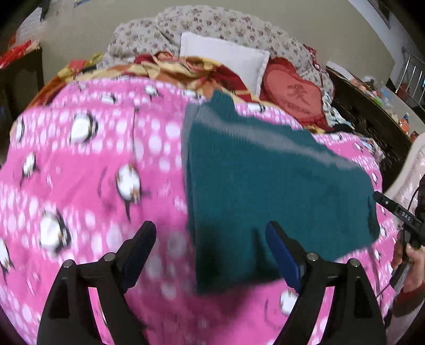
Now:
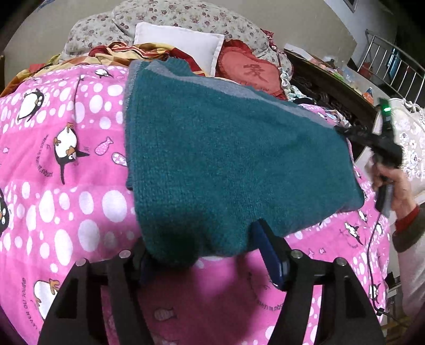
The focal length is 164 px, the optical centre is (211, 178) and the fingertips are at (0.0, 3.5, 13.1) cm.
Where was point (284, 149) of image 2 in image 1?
[315, 202]
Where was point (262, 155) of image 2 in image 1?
[295, 209]
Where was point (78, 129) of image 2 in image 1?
[139, 169]
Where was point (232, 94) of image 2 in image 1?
[274, 148]
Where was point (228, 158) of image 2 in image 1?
[269, 212]
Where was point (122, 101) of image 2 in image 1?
[180, 146]
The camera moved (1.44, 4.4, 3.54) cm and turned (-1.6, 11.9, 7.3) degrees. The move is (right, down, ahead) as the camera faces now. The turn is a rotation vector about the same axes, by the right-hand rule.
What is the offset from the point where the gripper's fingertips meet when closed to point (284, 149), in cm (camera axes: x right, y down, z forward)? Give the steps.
In image 1: (315, 202)
Lens distortion: too large to triangulate
Depth by eye ≈ 15.8 cm
Right of the camera ≈ 7.7 cm
Down from the camera ≈ -3.0 cm
From the fingertips = (right, down, depth) - fingertips = (7.7, -3.0, 15.8) - (0.0, 3.5, 13.1) = (7.7, -6.5, 2.7) cm
Between the fingers? no
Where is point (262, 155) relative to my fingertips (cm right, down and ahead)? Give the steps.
In image 1: (295, 209)
Lens distortion: too large to triangulate
Depth by eye ≈ 13.9 cm
Right of the camera ≈ 4.5 cm
Down from the camera ≈ -2.0 cm
From the fingertips = (right, down, depth) - fingertips = (4.5, -2.0, 13.9) - (0.0, 3.5, 13.1) = (4.5, -5.5, 0.8) cm
Between the fingers? no
